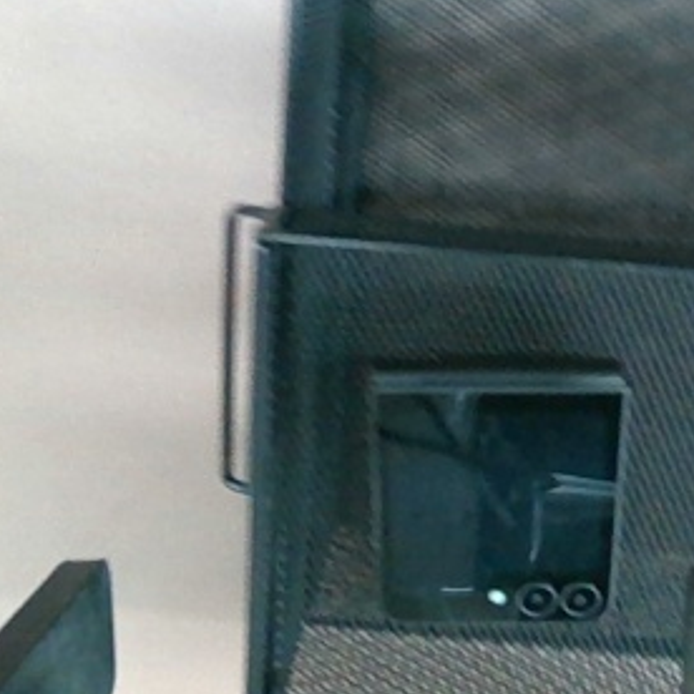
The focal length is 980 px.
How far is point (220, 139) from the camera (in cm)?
39.6
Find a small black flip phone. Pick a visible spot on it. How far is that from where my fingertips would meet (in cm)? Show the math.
Where the fingertips would meet: pixel (407, 587), depth ≈ 16.4 cm
Small black flip phone: pixel (496, 494), depth ≈ 28.1 cm
Forward = object depth - fingertip depth = 28.1 - 16.4 = 11.7 cm
Right of the fingertips ≈ 1.8 cm
Down from the fingertips ≈ 1.6 cm
Total distance = √(forward² + right² + down²) = √(11.7² + 1.8² + 1.6²) = 11.9 cm
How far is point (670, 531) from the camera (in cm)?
43.7
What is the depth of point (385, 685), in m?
0.357
